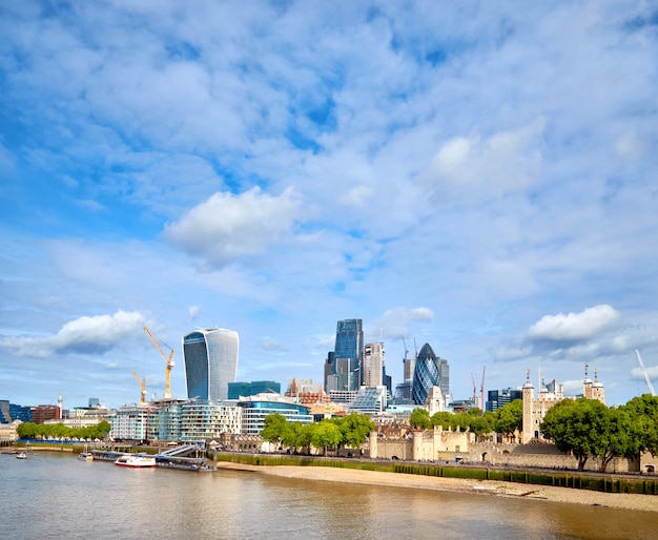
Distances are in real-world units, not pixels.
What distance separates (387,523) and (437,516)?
24.1 feet

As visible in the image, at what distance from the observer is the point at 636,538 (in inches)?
2421

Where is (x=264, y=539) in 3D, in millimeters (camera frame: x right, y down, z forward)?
(-5643, 23537, 59938)

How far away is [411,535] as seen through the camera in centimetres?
6225

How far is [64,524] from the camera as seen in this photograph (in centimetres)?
6600

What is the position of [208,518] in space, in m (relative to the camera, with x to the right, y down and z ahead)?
(-12.35, 25.50, 70.44)

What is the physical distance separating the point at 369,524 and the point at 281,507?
1407cm

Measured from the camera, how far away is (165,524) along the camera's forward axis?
66625 millimetres

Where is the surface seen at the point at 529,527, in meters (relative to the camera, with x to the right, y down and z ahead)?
(19.41, 25.02, 66.56)

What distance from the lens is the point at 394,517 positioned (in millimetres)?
72125

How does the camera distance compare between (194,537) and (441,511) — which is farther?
(441,511)

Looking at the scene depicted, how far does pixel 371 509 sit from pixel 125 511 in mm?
27256

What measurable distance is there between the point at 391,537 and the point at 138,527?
23.8 m

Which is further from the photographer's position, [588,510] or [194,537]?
[588,510]

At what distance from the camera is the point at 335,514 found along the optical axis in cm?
7419

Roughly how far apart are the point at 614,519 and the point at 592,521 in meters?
2.94

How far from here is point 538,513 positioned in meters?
75.2

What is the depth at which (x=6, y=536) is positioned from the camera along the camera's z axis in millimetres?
60344

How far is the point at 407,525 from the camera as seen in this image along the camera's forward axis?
67.1 m

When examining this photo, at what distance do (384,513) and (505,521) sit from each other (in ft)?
42.5

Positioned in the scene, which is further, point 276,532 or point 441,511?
point 441,511
